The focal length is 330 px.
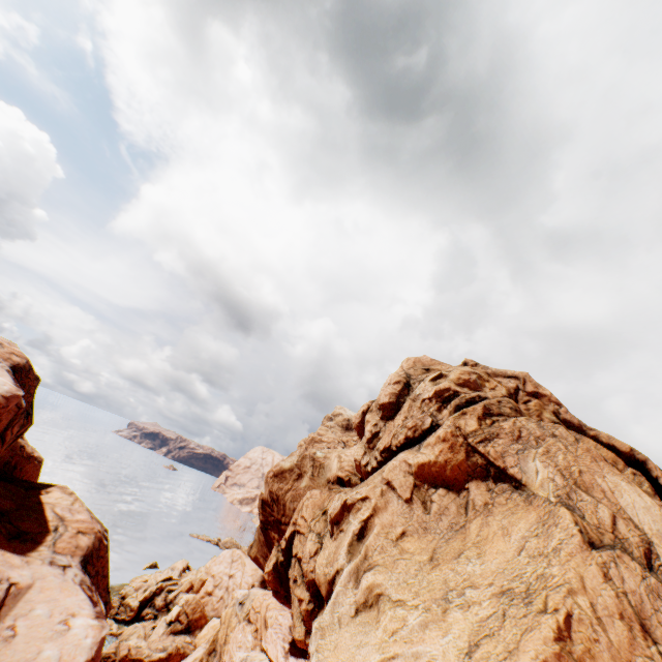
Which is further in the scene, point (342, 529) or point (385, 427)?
point (385, 427)

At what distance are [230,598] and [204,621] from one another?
3846 mm

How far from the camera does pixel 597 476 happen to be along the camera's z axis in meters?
20.5

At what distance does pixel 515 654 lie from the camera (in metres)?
12.2

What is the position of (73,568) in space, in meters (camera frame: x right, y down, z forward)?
(-15.18, 14.02, 19.55)

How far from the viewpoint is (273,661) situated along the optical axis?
22.6 metres

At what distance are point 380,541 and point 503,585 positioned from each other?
5950mm

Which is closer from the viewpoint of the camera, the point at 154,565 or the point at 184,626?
the point at 184,626

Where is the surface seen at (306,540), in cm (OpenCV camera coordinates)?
(-157, 1354, 2139)

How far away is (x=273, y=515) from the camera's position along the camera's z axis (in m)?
36.3

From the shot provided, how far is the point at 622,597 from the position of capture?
14523mm

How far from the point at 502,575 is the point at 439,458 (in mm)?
6653

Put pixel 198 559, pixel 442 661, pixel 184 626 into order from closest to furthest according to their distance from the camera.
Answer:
pixel 442 661 < pixel 184 626 < pixel 198 559

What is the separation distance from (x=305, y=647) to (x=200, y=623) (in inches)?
1116

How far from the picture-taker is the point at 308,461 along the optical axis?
35.7 meters

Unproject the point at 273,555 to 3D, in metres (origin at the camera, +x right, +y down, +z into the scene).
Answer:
(-4.20, 16.46, 24.22)

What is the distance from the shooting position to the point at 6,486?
22438 mm

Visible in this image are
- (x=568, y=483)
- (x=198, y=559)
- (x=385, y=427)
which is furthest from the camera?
(x=198, y=559)

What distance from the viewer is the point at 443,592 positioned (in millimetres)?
15195

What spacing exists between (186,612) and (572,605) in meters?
42.1

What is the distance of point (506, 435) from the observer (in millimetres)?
21984

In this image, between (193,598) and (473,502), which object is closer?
(473,502)

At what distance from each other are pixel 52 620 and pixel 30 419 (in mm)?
16869
